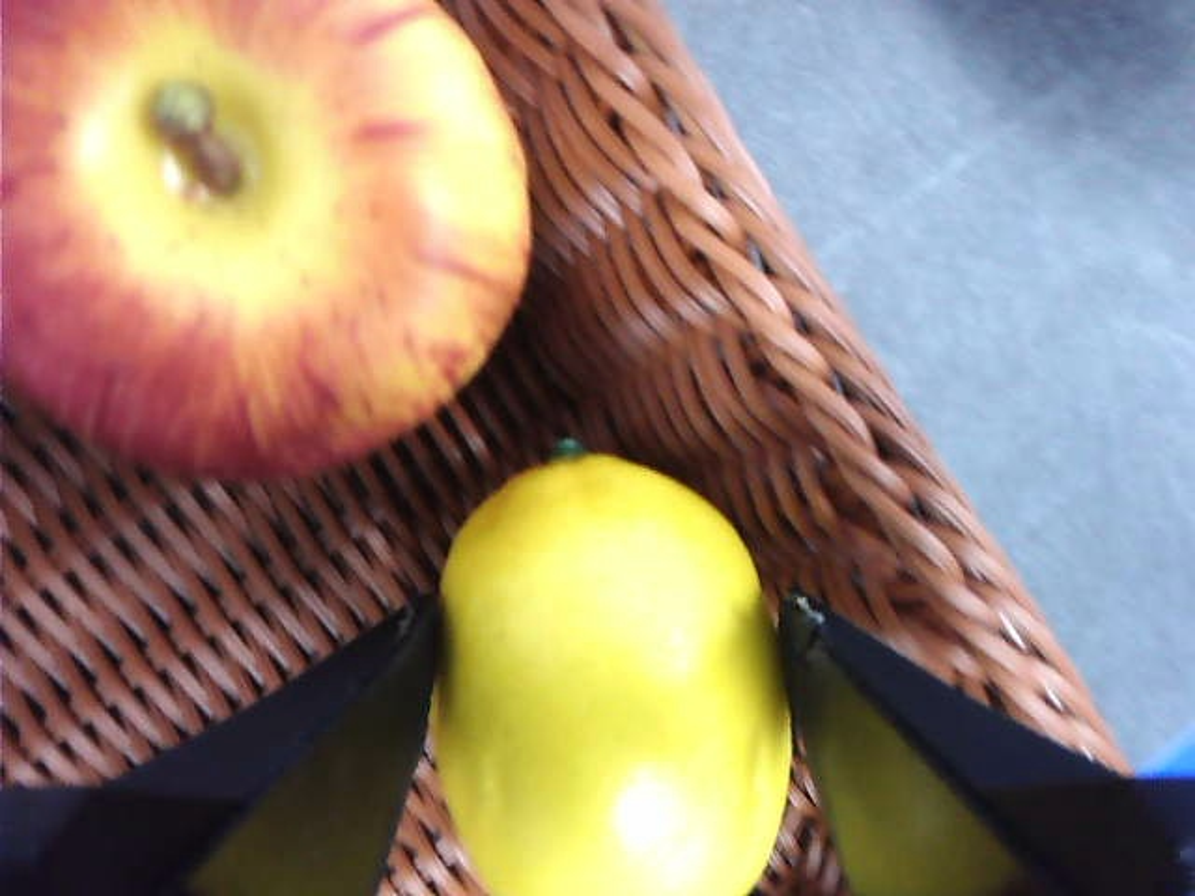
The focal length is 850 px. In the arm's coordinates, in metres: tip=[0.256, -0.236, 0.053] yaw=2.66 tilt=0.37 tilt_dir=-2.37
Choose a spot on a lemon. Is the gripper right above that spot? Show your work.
Lemon: at (607, 680)
Where the gripper would land: (611, 620)
Error right in the picture ≈ -0.004 m
Error up in the picture ≈ -0.002 m
Picture right, in the arm's axes = (cos(yaw), sin(yaw)) = (cos(2.66), sin(2.66)) = (-0.886, 0.463)
Picture up, in the arm's axes = (-sin(yaw), cos(yaw)) = (-0.463, -0.886)
Move = error right · picture right + error up · picture up = -0.004 · (-0.886, 0.463) + (-0.002) · (-0.463, -0.886) = (0.004, 0.000) m
Target = tip + move = (0.256, -0.236) + (0.004, 0.000) = (0.260, -0.236) m
Length of the move = √(0.004² + 0.000²) = 0.004 m
Lined up (within 0.02 m)? 0.004 < 0.02, so yes
